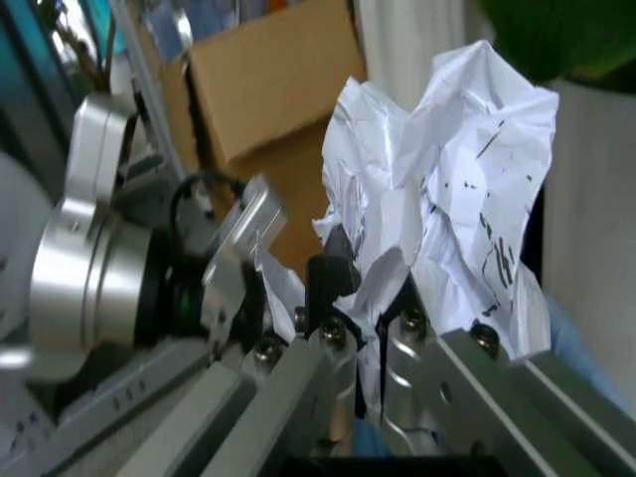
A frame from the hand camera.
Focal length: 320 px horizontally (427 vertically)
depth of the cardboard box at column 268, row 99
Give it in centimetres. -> About 60.9 cm.
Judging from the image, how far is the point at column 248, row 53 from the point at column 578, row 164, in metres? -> roughly 0.528 m
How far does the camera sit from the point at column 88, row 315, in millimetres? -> 192 mm or so.
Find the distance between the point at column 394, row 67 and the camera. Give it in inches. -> The depth is 22.3 in.
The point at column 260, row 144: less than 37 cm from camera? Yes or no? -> no
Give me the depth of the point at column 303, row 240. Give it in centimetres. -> 76.8 cm or so.
